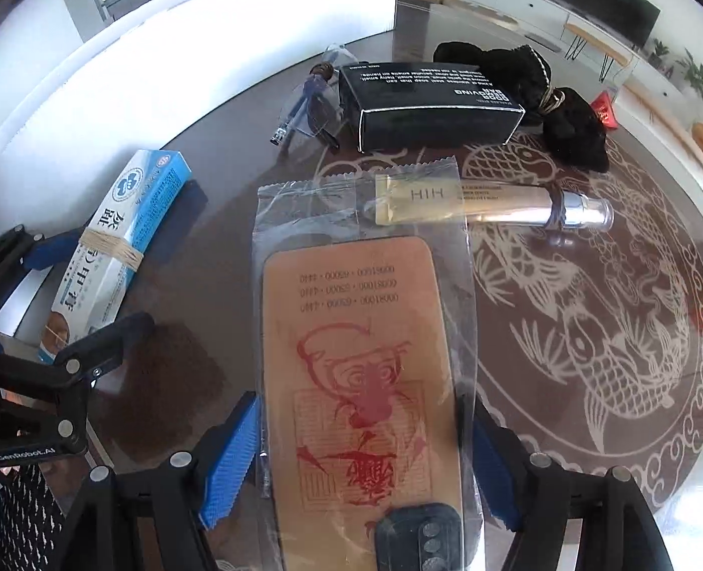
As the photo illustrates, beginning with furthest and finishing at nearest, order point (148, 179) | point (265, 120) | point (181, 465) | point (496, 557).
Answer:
point (265, 120) → point (148, 179) → point (496, 557) → point (181, 465)

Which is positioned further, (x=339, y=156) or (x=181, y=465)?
(x=339, y=156)

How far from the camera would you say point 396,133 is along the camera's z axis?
0.529 feet

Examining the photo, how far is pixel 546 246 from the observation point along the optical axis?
0.148 meters

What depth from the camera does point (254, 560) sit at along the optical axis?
0.091 meters

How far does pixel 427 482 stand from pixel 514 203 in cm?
13.4

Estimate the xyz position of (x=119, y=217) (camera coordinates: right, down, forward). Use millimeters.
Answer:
(-130, -42, 136)

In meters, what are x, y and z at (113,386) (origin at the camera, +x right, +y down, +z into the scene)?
(-0.129, 0.051, 0.124)

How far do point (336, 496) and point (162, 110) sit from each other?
0.852 ft

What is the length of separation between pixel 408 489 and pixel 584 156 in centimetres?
22.5

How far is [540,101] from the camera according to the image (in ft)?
0.515

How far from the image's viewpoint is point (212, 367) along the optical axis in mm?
128

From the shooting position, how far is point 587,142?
0.492ft

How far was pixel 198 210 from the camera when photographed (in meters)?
0.165

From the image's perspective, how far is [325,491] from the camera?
0.084 m

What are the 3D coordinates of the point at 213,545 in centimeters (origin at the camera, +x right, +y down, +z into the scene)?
(-6.5, 11.6, 9.3)

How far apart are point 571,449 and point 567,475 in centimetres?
7.5

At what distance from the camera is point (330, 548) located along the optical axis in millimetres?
75

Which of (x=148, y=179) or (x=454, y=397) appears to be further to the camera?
(x=148, y=179)

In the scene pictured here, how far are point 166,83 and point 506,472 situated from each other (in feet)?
0.919

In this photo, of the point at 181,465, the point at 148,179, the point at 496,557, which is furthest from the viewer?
the point at 148,179

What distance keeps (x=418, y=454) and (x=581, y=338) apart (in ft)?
0.358

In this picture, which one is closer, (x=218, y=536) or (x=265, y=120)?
(x=218, y=536)
